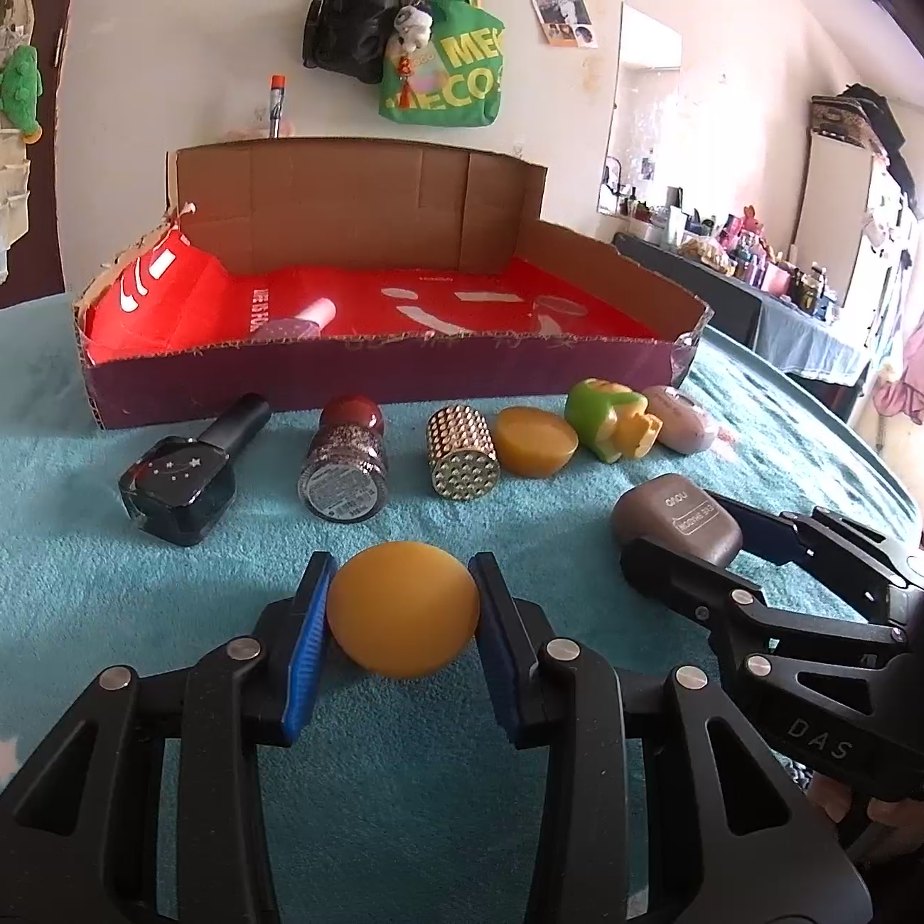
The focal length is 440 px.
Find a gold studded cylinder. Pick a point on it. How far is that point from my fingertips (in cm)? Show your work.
Where the fingertips would meet: at (399, 568), depth ~ 13.1 cm
Gold studded cylinder: at (463, 455), depth ~ 15.4 cm
Ahead = object depth - fingertip depth = 15.4 - 13.1 = 2.3 cm
Right of the fingertips ~ 2.2 cm
Down from the fingertips ~ -3.4 cm
Distance = sqrt(ahead**2 + right**2 + down**2) = sqrt(2.3**2 + 2.2**2 + (-3.4)**2) = 4.7 cm
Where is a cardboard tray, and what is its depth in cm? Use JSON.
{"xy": [376, 374], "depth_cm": 19.4}
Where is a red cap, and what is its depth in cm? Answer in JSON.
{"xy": [352, 414], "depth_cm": 16.6}
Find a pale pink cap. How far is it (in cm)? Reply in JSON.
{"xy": [322, 312], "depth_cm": 25.7}
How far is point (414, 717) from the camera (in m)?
0.10
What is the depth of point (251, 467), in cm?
16.8
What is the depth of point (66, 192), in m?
0.84
